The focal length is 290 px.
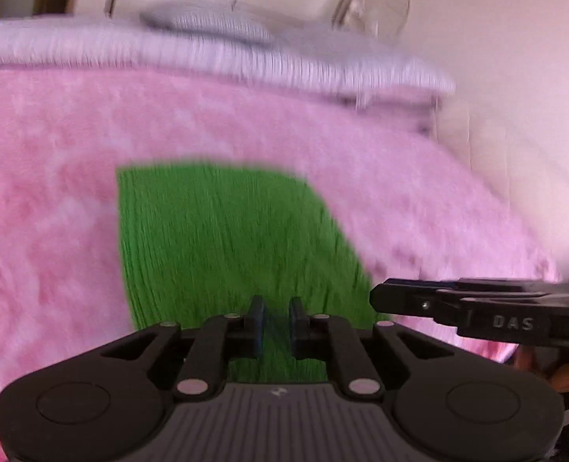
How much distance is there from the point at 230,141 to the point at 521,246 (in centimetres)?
77.8

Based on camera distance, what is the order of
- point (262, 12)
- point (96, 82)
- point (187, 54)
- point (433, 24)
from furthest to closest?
1. point (262, 12)
2. point (433, 24)
3. point (187, 54)
4. point (96, 82)

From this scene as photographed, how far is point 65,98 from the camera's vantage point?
39.7cm

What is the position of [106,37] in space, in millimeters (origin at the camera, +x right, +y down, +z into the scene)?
(-440, -485, 514)

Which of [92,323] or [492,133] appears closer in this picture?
[92,323]

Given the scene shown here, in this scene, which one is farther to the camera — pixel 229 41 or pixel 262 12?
pixel 262 12

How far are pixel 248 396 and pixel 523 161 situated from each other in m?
1.151

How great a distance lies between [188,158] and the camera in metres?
0.379

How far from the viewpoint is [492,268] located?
463mm

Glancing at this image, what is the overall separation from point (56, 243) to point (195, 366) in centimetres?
21.4

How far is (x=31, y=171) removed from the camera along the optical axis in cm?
24.3

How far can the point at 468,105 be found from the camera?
95.5 cm

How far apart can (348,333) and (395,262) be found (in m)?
0.289

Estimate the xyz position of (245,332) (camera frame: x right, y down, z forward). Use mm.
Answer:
(-13, 35, 98)

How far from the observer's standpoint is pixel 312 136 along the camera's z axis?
24.18 inches

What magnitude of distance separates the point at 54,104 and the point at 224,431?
0.580 metres

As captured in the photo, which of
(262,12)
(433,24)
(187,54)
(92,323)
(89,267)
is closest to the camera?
(92,323)

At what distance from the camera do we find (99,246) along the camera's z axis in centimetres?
21.3

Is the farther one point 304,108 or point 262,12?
point 262,12

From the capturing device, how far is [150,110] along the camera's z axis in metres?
0.455

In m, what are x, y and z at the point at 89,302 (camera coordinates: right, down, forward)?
(-0.140, 0.051, 0.173)

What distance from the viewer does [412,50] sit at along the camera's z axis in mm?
1301

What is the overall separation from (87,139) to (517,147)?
1229 mm
